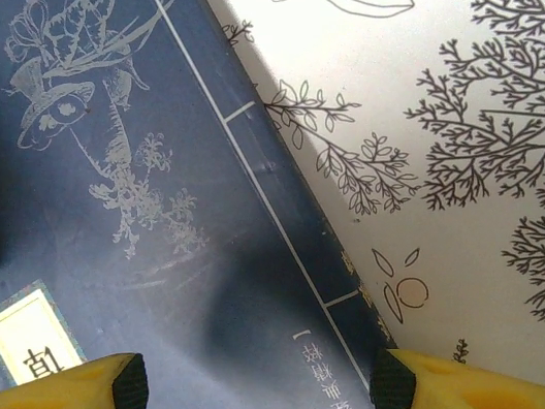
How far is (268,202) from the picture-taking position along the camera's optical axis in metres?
0.101

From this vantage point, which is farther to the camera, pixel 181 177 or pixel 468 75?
pixel 181 177

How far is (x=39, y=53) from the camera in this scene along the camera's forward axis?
0.118 m

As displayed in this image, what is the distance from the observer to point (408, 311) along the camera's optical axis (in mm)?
96

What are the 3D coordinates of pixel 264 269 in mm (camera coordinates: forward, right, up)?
(104, -2, -17)

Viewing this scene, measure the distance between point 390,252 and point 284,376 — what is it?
0.143 feet

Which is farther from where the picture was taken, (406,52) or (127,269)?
(127,269)

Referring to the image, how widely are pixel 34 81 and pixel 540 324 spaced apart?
0.149 meters

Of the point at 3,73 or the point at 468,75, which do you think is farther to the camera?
the point at 3,73

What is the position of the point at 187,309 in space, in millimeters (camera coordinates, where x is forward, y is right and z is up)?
(113, -24, -30)

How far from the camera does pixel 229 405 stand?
0.112 m

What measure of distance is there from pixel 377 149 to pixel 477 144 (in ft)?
0.068

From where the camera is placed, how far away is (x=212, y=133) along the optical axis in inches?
4.07

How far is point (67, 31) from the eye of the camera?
0.114 meters

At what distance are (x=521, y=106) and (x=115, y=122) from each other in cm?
10.0

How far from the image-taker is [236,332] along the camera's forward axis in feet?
0.356

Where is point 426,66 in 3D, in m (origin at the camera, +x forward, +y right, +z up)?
(0.088, 0.033, 0.029)

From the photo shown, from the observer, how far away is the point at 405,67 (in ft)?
0.293

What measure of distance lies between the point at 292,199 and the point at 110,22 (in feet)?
0.228

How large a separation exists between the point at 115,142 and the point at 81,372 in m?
0.063

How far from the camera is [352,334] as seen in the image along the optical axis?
0.099m
